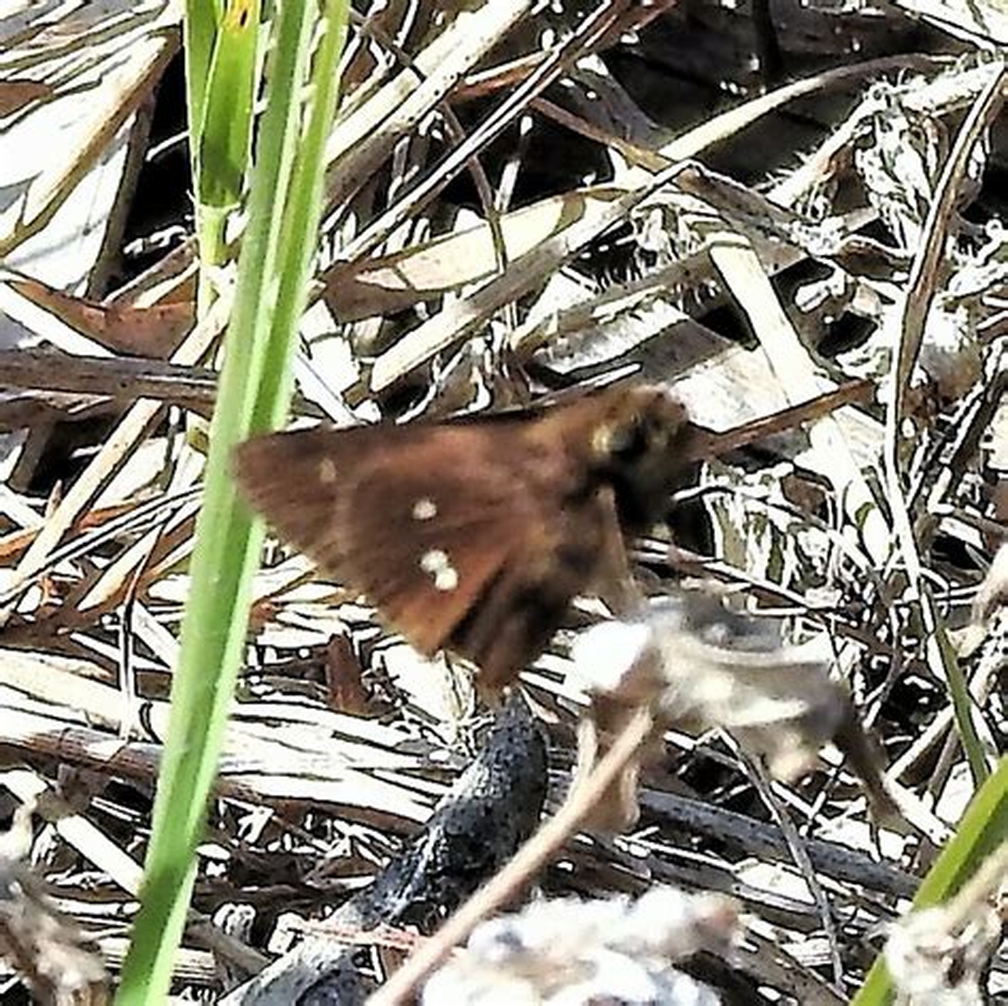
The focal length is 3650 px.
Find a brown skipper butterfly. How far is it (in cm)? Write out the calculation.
Pixel: (485, 509)
Opposite edges: (286, 539), (864, 390)
Apparent span = sqrt((864 - 286)^2 + (539 - 390)^2) = 597 px
Real span ≈ 2.3 cm
Distance = focal length * real span / apparent span = 3650 * 2.3 / 597 = 14.1 cm
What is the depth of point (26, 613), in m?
0.20
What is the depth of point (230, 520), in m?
0.13
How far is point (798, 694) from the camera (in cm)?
11.3
